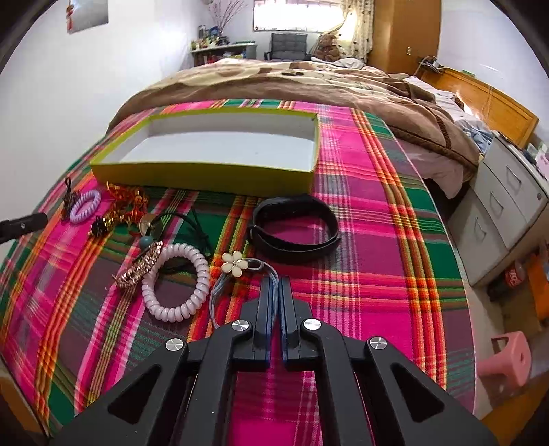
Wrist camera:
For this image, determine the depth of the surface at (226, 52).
around 1.898m

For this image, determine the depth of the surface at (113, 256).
around 0.142m

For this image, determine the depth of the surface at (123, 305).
around 0.116m

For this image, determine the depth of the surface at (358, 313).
around 0.118m

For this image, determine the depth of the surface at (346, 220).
around 0.168m

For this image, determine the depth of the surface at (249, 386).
around 0.091m

